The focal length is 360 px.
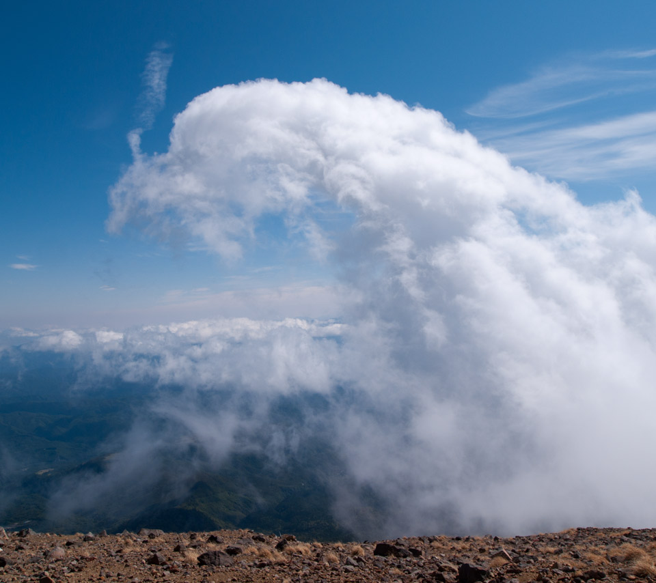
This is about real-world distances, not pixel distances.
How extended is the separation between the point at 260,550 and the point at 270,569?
3.07m

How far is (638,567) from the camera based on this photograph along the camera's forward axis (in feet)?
42.7

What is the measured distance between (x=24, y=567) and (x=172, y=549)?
6659mm

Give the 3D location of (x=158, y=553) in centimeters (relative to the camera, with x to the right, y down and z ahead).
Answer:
(-833, 1285, 1777)

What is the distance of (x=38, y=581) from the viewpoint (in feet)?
44.3

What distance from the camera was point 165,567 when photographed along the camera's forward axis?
15.9m

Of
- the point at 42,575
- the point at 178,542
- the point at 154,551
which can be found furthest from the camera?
the point at 178,542

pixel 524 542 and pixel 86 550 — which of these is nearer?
pixel 86 550

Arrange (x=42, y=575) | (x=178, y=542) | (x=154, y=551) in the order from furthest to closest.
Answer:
(x=178, y=542) > (x=154, y=551) > (x=42, y=575)

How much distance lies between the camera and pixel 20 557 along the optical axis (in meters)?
17.8

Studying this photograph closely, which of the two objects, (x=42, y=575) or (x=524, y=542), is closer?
(x=42, y=575)

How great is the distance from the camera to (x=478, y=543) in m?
24.6

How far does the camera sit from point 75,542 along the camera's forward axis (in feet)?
75.6

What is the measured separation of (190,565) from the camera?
16.3 meters

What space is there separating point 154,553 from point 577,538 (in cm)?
2639

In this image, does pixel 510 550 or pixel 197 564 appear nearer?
pixel 197 564

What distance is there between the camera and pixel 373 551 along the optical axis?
20344mm

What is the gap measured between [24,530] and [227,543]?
17.8m

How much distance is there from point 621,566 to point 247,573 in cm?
1534

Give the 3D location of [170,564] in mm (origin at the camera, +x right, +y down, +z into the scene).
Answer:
(-7128, 12386, 16391)

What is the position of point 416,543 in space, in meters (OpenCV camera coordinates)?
(5.67, 16.17, 23.19)

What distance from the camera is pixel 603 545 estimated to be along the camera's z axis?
68.5 feet

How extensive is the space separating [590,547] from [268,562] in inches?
710
